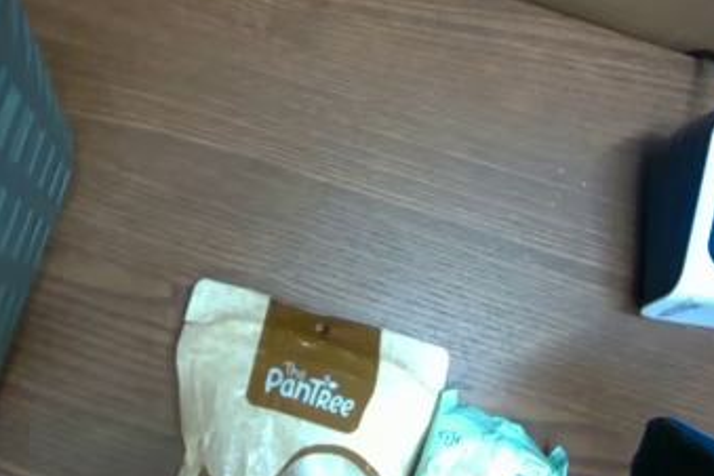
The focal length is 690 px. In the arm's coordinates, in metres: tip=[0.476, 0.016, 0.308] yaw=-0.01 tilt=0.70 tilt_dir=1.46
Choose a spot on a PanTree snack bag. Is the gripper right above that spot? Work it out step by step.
PanTree snack bag: at (306, 386)
Where the gripper would land: (252, 394)
Error right in the picture ≈ 0.029 m
Error up in the picture ≈ 0.004 m
Picture right, in the arm's axes = (cos(yaw), sin(yaw)) = (cos(-0.01), sin(-0.01)) = (1.000, -0.010)
Picture up, in the arm's axes = (-sin(yaw), cos(yaw)) = (0.010, 1.000)
Move = error right × picture right + error up × picture up = 0.029 × (1.000, -0.010) + 0.004 × (0.010, 1.000) = (0.029, 0.004) m
New position = tip + move = (0.476, 0.016) + (0.029, 0.004) = (0.505, 0.020) m
Distance to move = √(0.029² + 0.004²) = 0.029 m
Lined up (within 0.02 m)? 0.029 ≥ 0.02, so no
